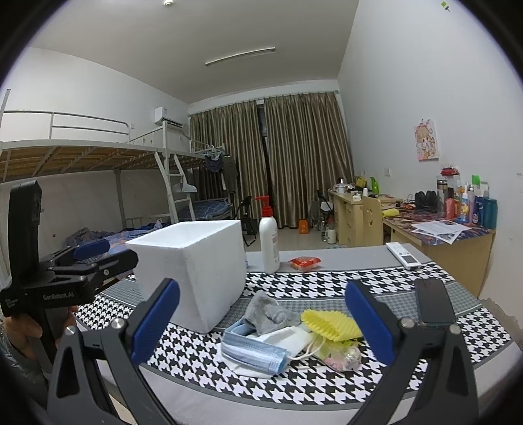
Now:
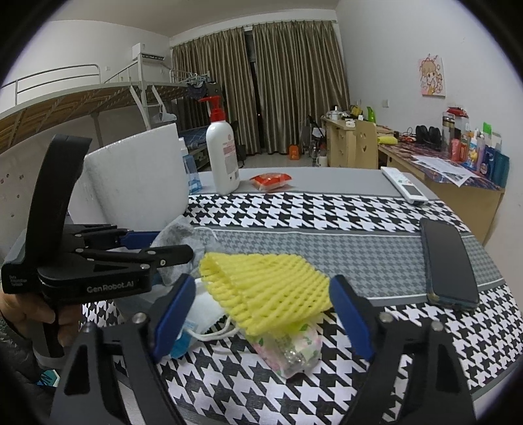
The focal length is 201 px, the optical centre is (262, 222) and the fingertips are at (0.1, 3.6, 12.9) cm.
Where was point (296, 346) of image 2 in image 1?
[350, 351]
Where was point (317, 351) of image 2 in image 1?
[359, 358]
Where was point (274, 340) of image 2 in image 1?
[338, 352]
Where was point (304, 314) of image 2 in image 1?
[353, 335]
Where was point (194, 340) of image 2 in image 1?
[288, 362]
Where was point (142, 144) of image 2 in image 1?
[220, 238]
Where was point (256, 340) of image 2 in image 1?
[327, 355]
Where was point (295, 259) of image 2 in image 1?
[339, 313]
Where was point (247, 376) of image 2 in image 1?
[322, 377]
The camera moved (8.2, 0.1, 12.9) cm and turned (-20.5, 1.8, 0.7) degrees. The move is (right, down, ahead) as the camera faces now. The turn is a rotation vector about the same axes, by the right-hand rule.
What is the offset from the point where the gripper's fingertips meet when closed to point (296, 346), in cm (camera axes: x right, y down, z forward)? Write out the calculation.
Same point in image 1: (350, 351)
Lens distortion: too large to triangulate
Depth by eye ≈ 11.2 cm
Right of the camera ≈ 2.3 cm
Down from the camera ≈ 8.1 cm
Offset = (right, down, depth) - fingertips = (2.3, 8.1, 11.2) - (0.1, 3.6, 12.9) = (2.2, 4.5, -1.7) cm
Between the fingers? no
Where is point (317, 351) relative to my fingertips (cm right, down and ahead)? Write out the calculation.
Same point in image 1: (359, 358)
Lens distortion: too large to triangulate
Depth by eye ≈ 11.4 cm
Right of the camera ≈ 3.9 cm
Down from the camera ≈ 8.9 cm
Offset = (right, down, depth) - fingertips = (3.9, 8.9, 11.4) - (0.1, 3.6, 12.9) = (3.8, 5.3, -1.5) cm
Between the fingers? no
